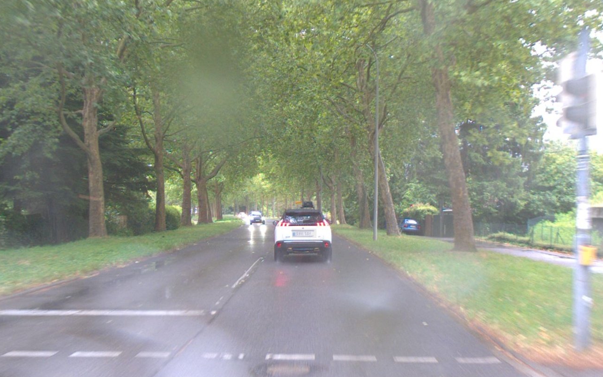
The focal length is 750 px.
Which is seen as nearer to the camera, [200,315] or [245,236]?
[200,315]

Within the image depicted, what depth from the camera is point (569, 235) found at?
3784 centimetres

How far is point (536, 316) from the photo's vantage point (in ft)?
31.5

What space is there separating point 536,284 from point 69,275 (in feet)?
32.6

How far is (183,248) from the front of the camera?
29.1m

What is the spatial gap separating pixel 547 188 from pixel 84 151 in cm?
3048

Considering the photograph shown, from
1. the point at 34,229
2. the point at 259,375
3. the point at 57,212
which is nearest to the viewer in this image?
the point at 259,375

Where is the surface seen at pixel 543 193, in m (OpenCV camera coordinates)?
(16.42, 0.31, 50.53)

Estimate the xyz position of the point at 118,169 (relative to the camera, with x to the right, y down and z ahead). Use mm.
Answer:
(-11340, -1098, 47541)

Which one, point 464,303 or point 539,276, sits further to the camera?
point 539,276

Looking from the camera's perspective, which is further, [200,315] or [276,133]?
[276,133]

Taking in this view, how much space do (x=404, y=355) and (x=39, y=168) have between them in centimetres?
3545

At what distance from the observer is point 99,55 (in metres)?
23.7

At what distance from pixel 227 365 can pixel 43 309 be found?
5188 millimetres

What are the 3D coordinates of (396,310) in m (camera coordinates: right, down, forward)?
(1.47, 1.81, 11.59)

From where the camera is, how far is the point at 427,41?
21152mm

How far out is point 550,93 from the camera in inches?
928

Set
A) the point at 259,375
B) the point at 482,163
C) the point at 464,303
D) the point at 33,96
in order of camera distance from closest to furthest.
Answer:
the point at 259,375
the point at 464,303
the point at 33,96
the point at 482,163

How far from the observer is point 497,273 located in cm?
1625

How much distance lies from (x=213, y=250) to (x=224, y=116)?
2776cm

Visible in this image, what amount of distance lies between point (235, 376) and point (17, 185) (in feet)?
107

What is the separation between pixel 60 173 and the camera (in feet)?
143

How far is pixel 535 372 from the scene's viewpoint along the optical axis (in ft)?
23.5
